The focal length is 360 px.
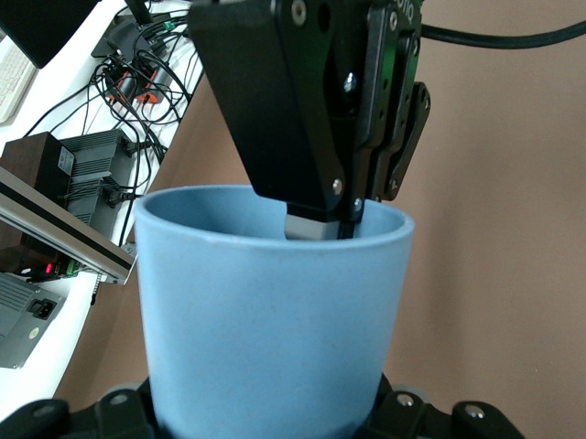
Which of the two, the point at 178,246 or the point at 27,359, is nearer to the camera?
the point at 178,246

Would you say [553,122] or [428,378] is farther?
[553,122]

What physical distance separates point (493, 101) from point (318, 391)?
0.674 metres

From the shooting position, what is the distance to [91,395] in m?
0.506

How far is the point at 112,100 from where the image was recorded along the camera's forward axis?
0.821 meters

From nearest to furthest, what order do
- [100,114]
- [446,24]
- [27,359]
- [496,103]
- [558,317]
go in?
[558,317] → [27,359] → [496,103] → [446,24] → [100,114]

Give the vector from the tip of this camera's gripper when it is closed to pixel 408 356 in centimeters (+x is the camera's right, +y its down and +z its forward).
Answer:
(15.7, 11.0, 29.3)

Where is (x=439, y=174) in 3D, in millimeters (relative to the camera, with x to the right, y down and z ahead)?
(231, -80, 570)

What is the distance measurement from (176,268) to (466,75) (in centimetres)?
72.7

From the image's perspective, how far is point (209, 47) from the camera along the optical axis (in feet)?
0.317

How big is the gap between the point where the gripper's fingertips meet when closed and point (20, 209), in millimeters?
398

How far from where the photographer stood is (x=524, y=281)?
47.3 cm

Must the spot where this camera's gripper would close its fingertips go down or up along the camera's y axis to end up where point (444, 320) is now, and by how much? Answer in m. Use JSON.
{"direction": "down", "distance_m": 0.067}

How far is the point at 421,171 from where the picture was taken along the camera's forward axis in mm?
578

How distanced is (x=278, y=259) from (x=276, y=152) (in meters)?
0.049

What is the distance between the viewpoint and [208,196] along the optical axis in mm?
136

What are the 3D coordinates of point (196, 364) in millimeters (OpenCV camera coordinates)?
(-25, 35, 88)

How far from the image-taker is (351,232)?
5.37 inches

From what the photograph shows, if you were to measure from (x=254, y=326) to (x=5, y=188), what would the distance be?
440 millimetres

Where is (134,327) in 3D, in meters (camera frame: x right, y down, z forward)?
(-0.250, 0.161, 0.545)

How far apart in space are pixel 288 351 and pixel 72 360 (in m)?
0.594

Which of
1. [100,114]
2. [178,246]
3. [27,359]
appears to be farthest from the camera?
[100,114]

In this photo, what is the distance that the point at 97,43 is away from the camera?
97.0 cm

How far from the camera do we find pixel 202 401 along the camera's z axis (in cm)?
9.0

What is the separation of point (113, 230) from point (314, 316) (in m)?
0.666

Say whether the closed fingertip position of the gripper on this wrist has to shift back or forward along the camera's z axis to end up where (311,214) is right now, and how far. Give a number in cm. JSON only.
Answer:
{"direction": "back", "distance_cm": 3.5}

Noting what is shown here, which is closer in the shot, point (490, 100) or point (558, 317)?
point (558, 317)
